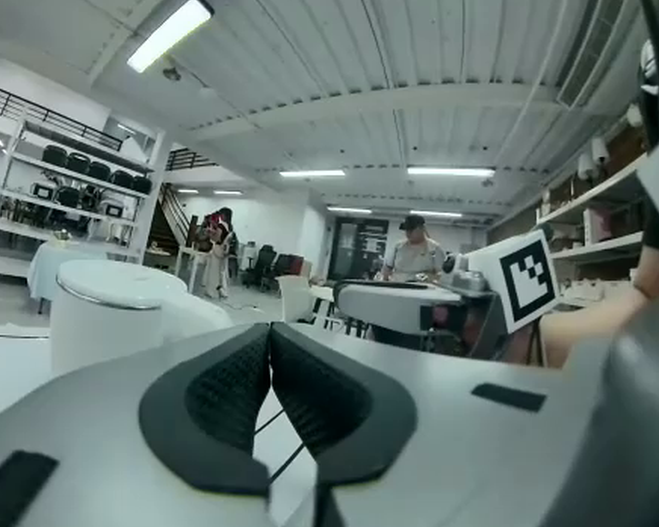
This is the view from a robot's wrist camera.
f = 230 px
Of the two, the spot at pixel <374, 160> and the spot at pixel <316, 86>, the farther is the spot at pixel <374, 160>.
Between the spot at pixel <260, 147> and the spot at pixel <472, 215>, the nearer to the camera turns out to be the spot at pixel <260, 147>.
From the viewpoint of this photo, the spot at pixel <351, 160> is 3.81 metres away.
